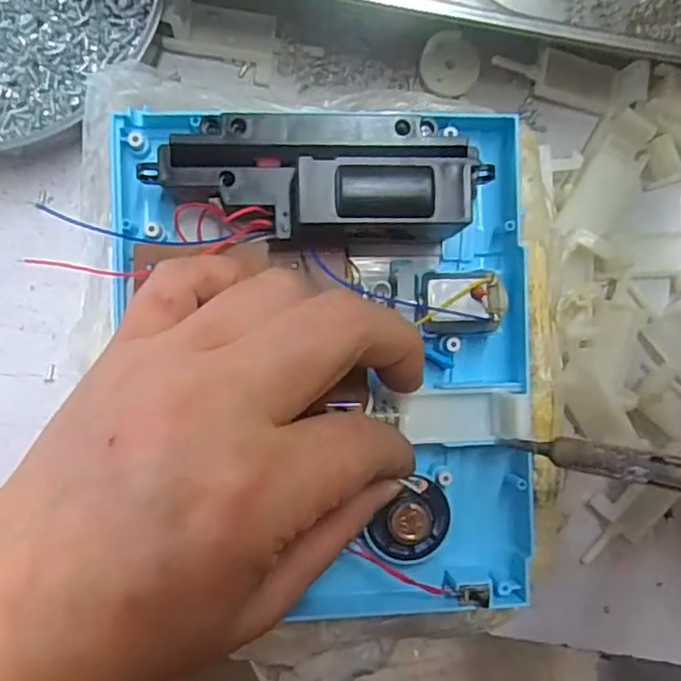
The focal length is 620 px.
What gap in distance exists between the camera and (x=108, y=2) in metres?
0.225

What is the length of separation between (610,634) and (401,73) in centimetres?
24.1

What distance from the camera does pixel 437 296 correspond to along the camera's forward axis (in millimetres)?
198

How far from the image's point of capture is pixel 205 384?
144mm

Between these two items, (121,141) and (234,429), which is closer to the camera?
(234,429)

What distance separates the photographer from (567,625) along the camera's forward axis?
9.80 inches

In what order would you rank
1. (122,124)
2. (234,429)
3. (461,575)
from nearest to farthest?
1. (234,429)
2. (122,124)
3. (461,575)

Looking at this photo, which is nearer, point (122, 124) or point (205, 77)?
point (122, 124)

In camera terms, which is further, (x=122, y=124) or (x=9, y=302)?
(x=9, y=302)

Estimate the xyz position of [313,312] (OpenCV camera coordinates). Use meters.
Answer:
(-0.007, -0.007, 0.156)

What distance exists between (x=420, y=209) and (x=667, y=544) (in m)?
0.182

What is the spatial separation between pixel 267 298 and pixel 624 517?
17.7 cm

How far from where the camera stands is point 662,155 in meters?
0.240

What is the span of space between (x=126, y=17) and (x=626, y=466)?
223mm

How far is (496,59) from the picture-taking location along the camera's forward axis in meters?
0.243

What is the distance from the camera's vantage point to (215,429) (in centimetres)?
13.8

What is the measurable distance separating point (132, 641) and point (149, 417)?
0.160ft

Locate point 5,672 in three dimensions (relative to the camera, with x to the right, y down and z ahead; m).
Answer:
(-0.076, 0.075, 0.140)

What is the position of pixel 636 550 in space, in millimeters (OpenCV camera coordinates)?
(120, 85, 251)

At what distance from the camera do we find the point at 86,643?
0.137 m

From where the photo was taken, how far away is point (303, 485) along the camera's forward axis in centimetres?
14.3

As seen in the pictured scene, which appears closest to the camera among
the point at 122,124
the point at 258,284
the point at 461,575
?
the point at 258,284

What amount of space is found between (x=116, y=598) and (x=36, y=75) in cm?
18.6
